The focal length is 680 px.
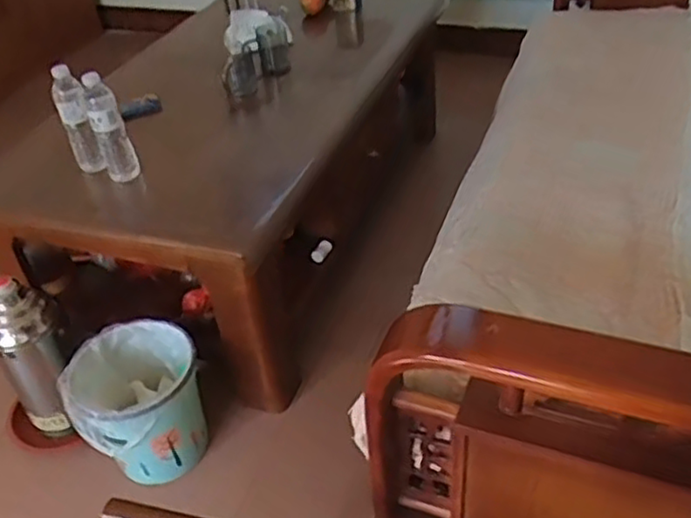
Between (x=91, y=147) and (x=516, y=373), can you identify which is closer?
(x=516, y=373)

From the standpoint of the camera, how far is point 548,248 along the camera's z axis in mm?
1254

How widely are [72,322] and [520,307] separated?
3.040 ft

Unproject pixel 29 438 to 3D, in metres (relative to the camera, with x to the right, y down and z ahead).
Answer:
(-0.654, 0.371, 1.414)

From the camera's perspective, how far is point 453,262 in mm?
1232

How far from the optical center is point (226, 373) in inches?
55.13

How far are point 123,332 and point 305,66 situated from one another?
40.00 inches

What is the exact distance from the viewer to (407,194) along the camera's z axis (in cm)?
182.8

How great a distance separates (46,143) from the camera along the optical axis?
240.2cm

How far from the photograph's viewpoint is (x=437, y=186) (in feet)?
7.126

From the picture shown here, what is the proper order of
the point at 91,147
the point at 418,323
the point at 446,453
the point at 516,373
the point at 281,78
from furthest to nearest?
the point at 281,78 > the point at 91,147 > the point at 446,453 > the point at 418,323 > the point at 516,373

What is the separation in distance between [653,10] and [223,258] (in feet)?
4.431

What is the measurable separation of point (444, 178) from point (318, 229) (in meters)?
0.721

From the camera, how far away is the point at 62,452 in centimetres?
137.0

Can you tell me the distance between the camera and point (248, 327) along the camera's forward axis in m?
1.314

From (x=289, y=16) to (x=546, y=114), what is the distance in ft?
2.505

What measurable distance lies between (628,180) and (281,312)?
0.780 metres

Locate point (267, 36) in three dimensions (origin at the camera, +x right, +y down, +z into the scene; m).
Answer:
(-0.182, -0.521, 1.598)

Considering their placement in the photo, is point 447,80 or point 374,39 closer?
point 374,39

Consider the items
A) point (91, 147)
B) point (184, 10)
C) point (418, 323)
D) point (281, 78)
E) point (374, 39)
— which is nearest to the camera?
point (418, 323)

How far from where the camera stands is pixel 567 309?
42.90 inches

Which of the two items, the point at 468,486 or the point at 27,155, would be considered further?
the point at 27,155

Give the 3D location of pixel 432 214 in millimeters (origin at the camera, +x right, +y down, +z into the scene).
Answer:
(236, -120, 1855)
